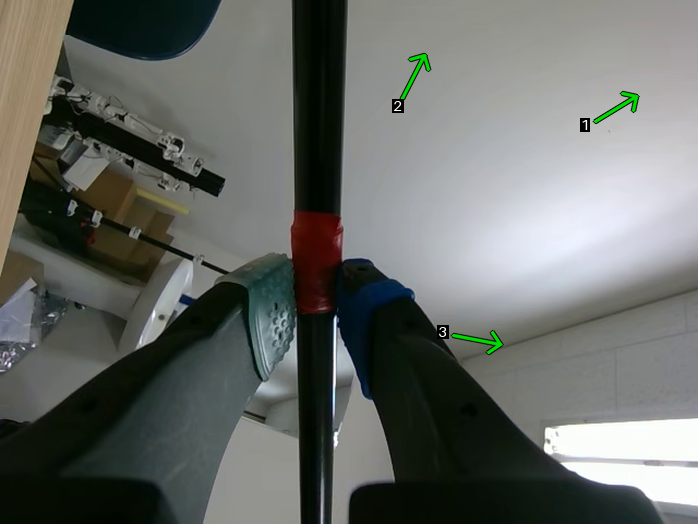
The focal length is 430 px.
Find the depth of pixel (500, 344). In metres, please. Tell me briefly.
2.57 m.
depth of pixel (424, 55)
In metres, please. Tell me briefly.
I'd estimate 1.15 m.
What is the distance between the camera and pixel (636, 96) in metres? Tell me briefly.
1.08 m, roughly.
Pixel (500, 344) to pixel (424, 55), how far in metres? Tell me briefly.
Roughly 1.91 m.
